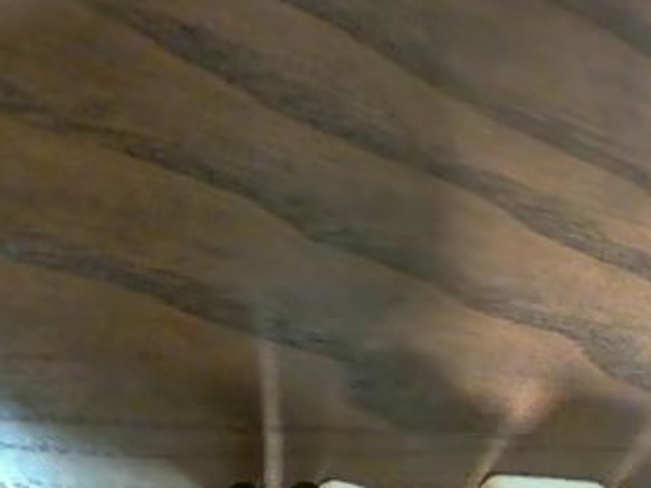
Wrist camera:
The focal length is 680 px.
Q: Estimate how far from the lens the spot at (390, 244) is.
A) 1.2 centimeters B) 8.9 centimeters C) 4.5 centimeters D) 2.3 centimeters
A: B
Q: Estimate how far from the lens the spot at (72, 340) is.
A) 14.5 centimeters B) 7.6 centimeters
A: B
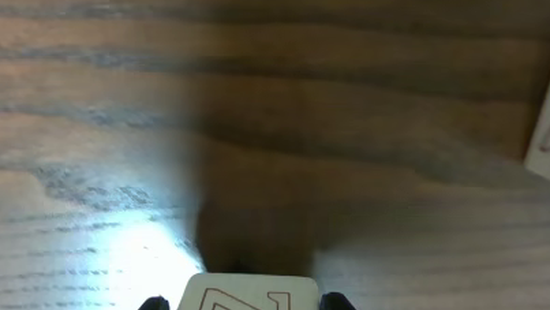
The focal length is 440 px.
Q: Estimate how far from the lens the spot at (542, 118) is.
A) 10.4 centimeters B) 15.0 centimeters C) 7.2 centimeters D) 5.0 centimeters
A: A
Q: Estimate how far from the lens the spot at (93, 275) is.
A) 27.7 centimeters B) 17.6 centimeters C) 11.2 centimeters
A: C
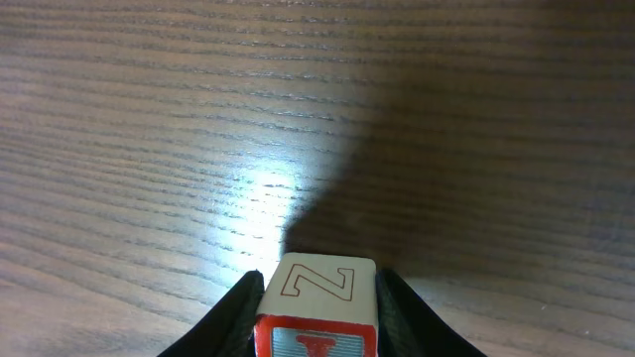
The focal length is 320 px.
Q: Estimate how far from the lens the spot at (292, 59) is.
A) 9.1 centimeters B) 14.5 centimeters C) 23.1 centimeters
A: A
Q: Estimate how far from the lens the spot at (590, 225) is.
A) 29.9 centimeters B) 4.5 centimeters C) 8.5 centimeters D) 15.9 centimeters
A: C
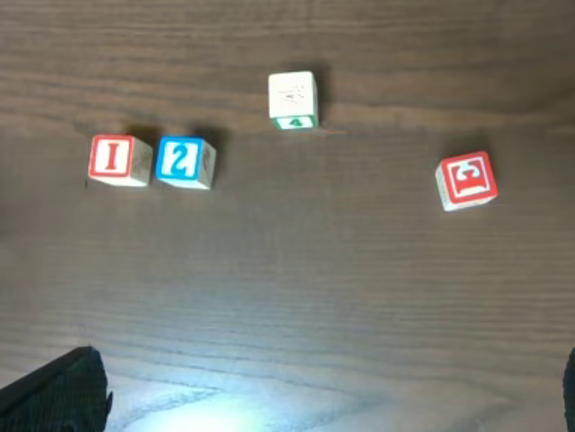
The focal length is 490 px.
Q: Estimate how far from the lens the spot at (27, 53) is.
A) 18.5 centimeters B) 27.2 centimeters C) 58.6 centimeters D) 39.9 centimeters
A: D
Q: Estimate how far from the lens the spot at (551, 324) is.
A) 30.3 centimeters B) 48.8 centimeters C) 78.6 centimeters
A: A
